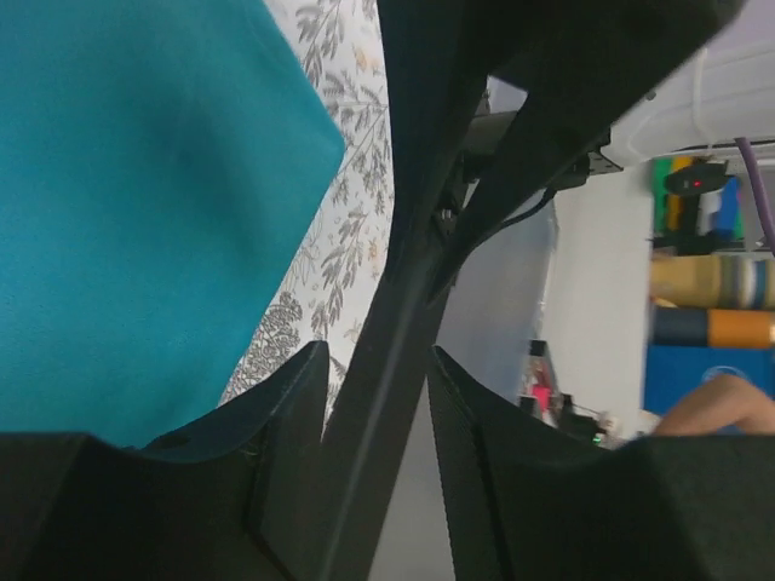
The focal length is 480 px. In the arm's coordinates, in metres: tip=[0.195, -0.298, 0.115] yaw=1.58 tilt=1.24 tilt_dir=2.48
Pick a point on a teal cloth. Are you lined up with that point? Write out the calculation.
Teal cloth: pixel (173, 148)
Going straight down, the gripper lands at: (182, 333)
Gap right in the image ≈ -0.006 m
Gap up in the image ≈ 0.073 m
Image right, in the arm's axes = (cos(yaw), sin(yaw)) = (cos(1.58), sin(1.58)) = (-0.009, 1.000)
Image up, in the arm's axes = (-sin(yaw), cos(yaw)) = (-1.000, -0.009)
Move = gap right * image right + gap up * image up = -0.006 * (-0.009, 1.000) + 0.073 * (-1.000, -0.009) = (-0.073, -0.007) m
Goal = tip + move = (0.195, -0.298) + (-0.073, -0.007) = (0.122, -0.305) m
Length of the move = sqrt((-0.073)^2 + (-0.007)^2) = 0.073 m
Lined up (within 0.02 m)? 0.073 >= 0.02, so no
